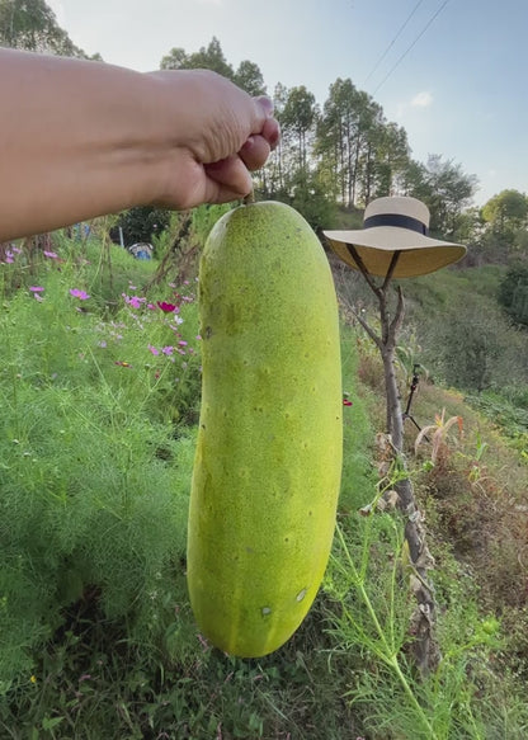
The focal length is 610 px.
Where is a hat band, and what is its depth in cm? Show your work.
Location: (396, 222)
Opposite edges: (366, 218), (428, 229)
Apparent size = sqrt((428 - 366)**2 + (229 - 218)**2) = 63 px
Physical size ~ 15.3 cm
Depth = focal length * physical size / apparent size = 610 * 15.3 / 63 = 148.1 cm
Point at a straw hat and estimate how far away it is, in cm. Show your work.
Location: (394, 239)
Opposite edges: (324, 234), (465, 248)
Apparent size = sqrt((465 - 324)**2 + (248 - 234)**2) = 142 px
Physical size ~ 33.9 cm
Depth = focal length * physical size / apparent size = 610 * 33.9 / 142 = 145.6 cm
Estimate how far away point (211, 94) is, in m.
0.595
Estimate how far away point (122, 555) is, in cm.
104.3
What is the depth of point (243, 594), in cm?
62.4
